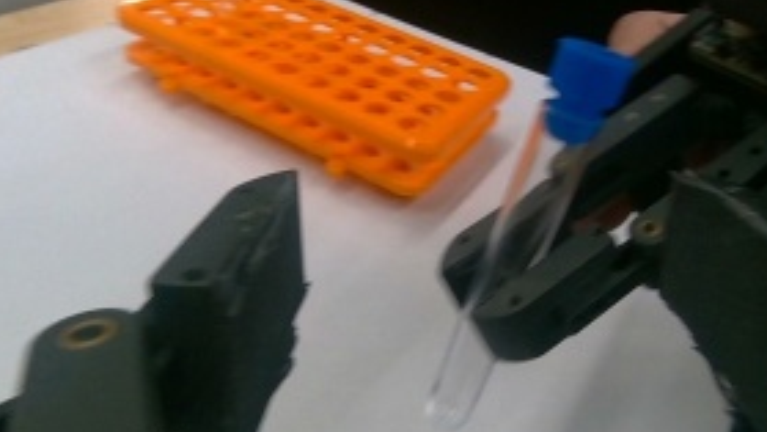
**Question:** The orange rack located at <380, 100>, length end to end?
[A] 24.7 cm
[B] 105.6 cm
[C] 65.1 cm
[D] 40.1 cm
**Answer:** [A]

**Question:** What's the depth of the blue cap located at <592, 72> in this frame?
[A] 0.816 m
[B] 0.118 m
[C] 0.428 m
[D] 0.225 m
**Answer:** [B]

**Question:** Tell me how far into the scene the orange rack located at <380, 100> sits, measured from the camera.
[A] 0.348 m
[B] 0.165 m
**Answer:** [A]

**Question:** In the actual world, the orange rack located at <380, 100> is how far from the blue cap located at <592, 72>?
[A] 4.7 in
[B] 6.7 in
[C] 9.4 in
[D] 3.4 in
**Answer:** [C]

